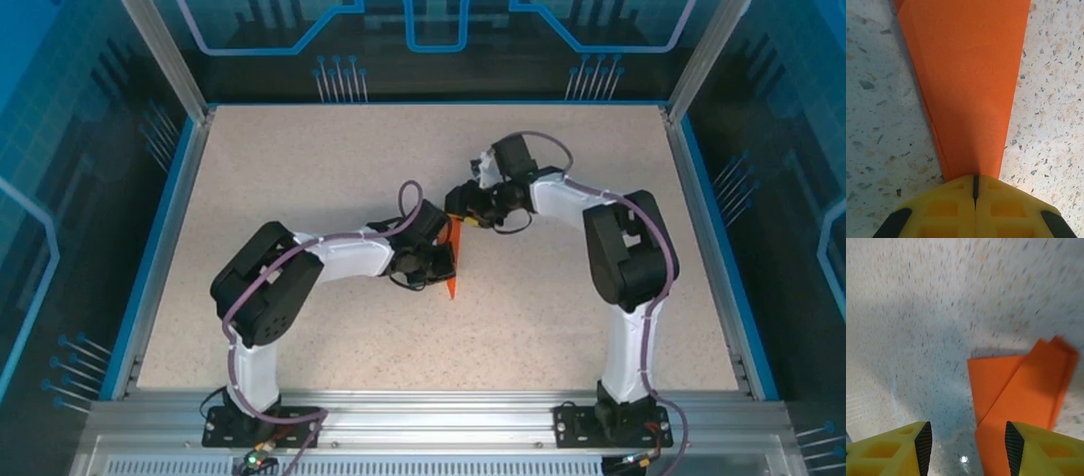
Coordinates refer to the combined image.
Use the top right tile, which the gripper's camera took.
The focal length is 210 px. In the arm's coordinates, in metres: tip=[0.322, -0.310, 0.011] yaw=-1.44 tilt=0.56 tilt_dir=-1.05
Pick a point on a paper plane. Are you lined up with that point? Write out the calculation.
Paper plane: pixel (968, 64)
Going straight down, the gripper lands at: (973, 184)
Offset right in the picture ≈ -0.004 m
Offset up in the picture ≈ 0.054 m
Picture right, in the arm's axes = (cos(yaw), sin(yaw)) = (cos(-1.44), sin(-1.44)) = (0.130, -0.991)
Picture up, in the arm's axes = (-sin(yaw), cos(yaw)) = (0.991, 0.130)
Move = offset right · picture right + offset up · picture up = -0.004 · (0.130, -0.991) + 0.054 · (0.991, 0.130) = (0.053, 0.011) m
Target = tip + move = (0.322, -0.310) + (0.053, 0.011) = (0.375, -0.299) m
Distance to move = √(0.053² + 0.011²) = 0.054 m
Lined up (within 0.02 m)? 0.054 ≥ 0.02, so no
